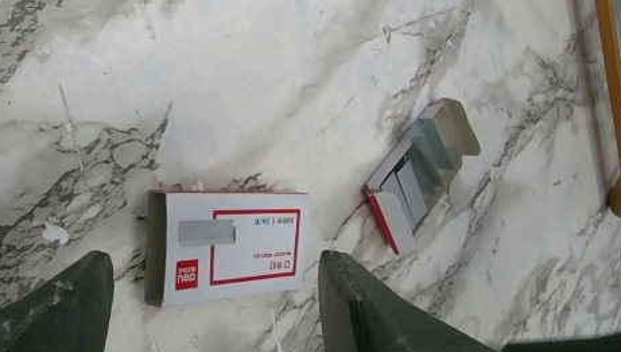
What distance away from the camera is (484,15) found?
1.169ft

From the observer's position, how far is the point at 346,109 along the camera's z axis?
270 mm

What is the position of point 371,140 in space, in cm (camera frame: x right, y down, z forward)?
(2.8, -1.6, 28.3)

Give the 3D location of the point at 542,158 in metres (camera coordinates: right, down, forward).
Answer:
(0.161, -0.012, 0.428)

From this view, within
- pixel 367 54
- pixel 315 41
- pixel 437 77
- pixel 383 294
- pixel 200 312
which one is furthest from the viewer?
pixel 437 77

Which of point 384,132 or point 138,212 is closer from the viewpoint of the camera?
point 138,212

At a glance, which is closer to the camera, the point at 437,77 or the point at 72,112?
the point at 72,112

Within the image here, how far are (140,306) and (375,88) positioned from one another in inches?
6.00

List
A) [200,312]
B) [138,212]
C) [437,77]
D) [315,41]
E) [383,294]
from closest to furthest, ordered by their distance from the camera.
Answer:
1. [383,294]
2. [138,212]
3. [200,312]
4. [315,41]
5. [437,77]

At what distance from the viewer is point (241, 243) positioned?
213mm

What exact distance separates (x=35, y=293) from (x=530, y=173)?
0.37m

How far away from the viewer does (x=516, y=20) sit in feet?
1.27

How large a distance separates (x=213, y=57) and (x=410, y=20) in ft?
0.42

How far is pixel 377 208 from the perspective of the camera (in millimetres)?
280

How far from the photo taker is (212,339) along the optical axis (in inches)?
8.58

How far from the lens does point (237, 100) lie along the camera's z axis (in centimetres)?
22.1

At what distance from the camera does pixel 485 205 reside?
1.216 ft

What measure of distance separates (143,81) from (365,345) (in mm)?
128

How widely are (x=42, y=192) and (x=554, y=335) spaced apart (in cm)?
41.8

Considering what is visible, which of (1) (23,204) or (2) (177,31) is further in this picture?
(2) (177,31)

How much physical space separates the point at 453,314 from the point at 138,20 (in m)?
0.25

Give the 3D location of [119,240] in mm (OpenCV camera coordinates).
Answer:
(-63, 21, 187)

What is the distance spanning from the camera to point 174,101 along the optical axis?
0.20 m
